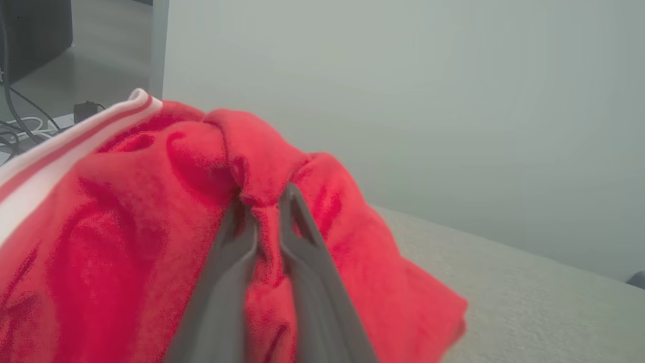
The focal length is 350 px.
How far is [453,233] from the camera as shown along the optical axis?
0.36 m

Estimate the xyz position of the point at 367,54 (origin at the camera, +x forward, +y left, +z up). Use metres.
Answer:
(0.537, -0.065, 0.190)

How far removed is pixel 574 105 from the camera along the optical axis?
549mm

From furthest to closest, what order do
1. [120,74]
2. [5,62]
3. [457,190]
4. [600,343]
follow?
[120,74] → [5,62] → [457,190] → [600,343]

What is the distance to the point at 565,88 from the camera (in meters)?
0.54

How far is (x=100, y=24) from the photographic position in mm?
1705

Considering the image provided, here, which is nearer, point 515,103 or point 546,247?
point 515,103

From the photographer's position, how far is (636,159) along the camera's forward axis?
582 millimetres

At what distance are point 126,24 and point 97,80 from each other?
781mm

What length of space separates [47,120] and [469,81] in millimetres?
1016

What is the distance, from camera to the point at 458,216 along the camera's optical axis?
66.8 centimetres

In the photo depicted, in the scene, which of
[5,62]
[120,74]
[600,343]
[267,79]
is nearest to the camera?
[600,343]

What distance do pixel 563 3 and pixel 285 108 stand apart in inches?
15.98

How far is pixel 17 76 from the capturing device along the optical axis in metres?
1.02

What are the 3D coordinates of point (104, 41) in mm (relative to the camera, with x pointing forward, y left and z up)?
(1535, 1043, 676)

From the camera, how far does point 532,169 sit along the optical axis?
60.7cm

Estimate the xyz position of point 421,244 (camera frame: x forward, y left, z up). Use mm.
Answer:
(323, -85, -55)

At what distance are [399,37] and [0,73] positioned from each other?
120.4cm

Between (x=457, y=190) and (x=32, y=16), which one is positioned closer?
(x=457, y=190)

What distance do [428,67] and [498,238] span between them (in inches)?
13.45

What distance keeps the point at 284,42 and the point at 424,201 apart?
36.7cm

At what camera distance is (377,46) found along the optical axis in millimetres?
529
